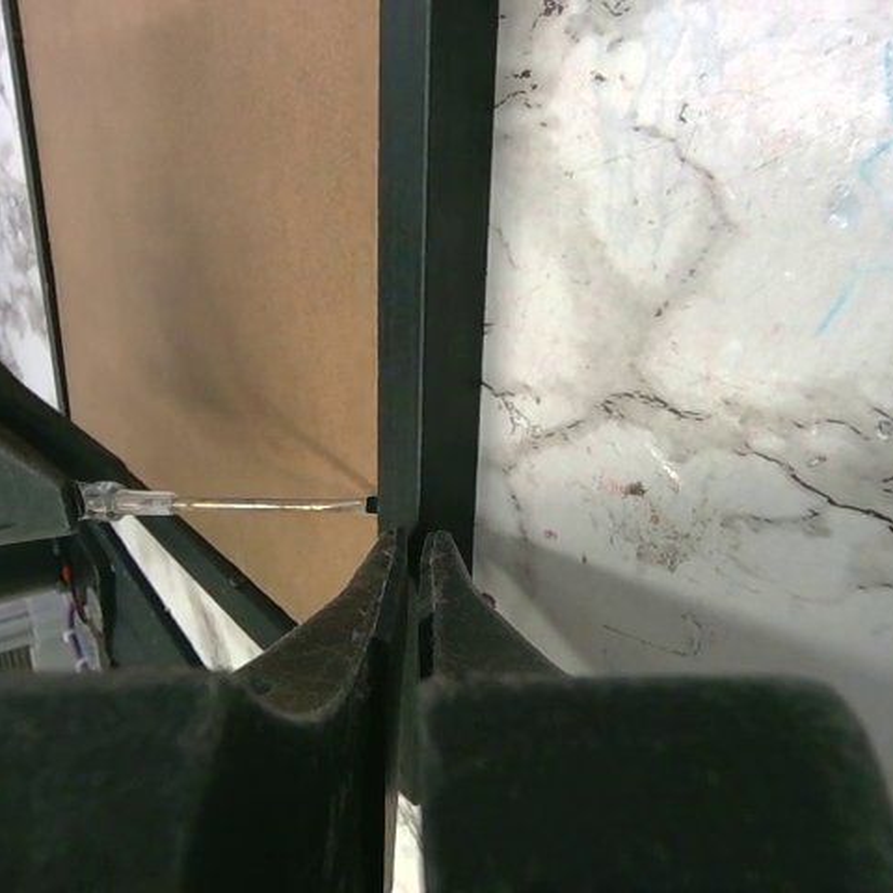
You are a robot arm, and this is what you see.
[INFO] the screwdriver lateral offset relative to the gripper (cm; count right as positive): -7.5
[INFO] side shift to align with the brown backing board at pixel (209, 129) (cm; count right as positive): -6.1
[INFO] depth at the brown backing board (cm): 20.5
